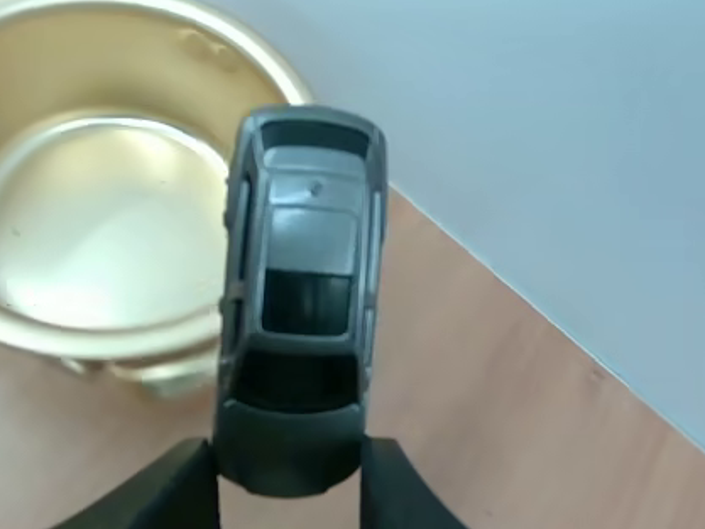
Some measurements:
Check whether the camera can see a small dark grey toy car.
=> yes
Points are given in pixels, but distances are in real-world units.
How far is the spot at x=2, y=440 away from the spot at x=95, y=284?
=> About 7.1 cm.
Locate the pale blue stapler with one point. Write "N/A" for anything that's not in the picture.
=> N/A
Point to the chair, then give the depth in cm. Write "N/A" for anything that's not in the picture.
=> N/A
